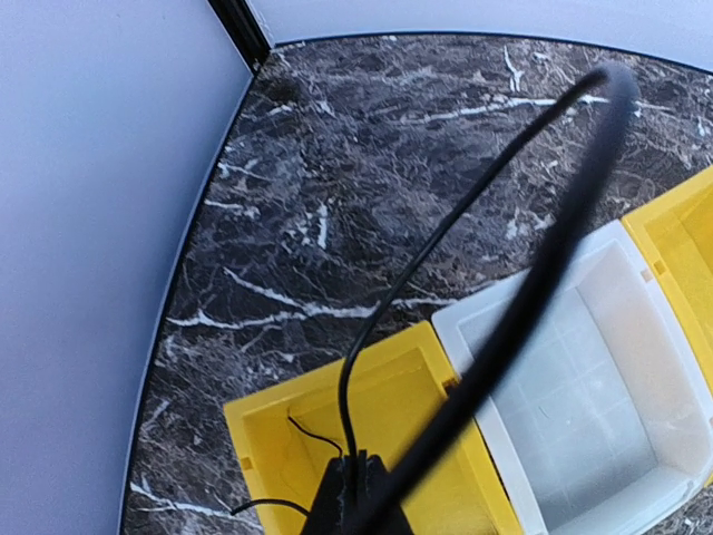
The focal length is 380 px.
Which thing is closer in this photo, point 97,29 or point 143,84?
point 97,29

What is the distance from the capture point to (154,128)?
0.337 m

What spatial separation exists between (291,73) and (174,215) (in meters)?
0.206

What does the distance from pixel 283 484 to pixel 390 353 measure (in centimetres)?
9.8

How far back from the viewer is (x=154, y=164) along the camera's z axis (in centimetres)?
34.4

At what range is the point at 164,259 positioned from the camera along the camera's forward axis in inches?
14.56

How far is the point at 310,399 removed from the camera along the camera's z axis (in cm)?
20.6

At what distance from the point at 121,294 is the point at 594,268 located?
384 millimetres

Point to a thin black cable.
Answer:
(343, 399)

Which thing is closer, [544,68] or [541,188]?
[541,188]

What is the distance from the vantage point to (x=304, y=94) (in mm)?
374

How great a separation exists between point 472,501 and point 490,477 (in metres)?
0.083

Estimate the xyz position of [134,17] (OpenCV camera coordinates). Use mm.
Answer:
(-207, -244, 275)

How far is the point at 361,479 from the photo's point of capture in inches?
3.19

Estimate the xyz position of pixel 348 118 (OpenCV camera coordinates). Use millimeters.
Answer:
(1, -143, 345)

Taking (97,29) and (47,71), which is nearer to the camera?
(47,71)

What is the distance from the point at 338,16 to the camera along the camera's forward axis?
39.7 cm

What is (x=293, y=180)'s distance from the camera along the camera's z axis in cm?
33.5
